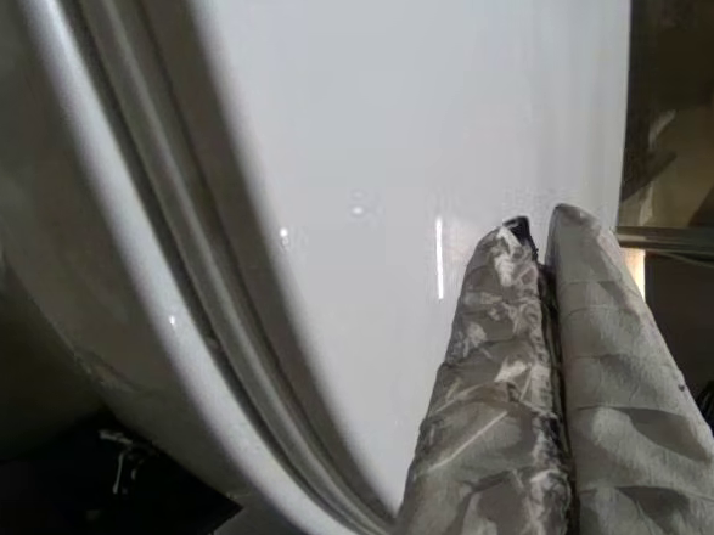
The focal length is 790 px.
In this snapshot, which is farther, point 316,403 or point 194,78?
point 316,403

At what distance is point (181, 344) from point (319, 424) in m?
0.051

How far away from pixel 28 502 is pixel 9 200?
35.7 cm

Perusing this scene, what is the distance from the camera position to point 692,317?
4.708ft

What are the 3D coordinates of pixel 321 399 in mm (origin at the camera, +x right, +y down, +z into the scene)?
(-10, 42, 253)

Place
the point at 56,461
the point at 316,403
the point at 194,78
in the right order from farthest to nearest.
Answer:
1. the point at 56,461
2. the point at 316,403
3. the point at 194,78

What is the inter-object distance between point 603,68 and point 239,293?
0.304m

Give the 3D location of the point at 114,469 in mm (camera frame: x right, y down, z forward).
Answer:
(-152, 130, 528)

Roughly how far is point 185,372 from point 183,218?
0.055 m

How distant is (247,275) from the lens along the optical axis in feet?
0.773

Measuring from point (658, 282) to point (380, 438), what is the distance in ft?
4.338

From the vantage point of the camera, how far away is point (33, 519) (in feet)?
1.742

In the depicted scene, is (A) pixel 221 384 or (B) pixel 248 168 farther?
(A) pixel 221 384

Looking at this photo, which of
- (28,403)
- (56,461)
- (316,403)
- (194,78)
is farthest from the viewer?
(28,403)

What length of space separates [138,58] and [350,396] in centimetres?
12.0

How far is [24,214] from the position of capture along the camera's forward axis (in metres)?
0.248

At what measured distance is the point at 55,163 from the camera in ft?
0.756

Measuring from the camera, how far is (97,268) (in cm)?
24.8

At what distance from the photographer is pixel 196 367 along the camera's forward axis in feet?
0.847

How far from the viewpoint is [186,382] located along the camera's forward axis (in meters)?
0.260

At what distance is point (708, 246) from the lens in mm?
1363

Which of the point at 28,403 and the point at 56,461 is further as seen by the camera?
the point at 28,403

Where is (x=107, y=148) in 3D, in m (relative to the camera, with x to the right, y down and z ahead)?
(-0.066, -0.032, 0.224)
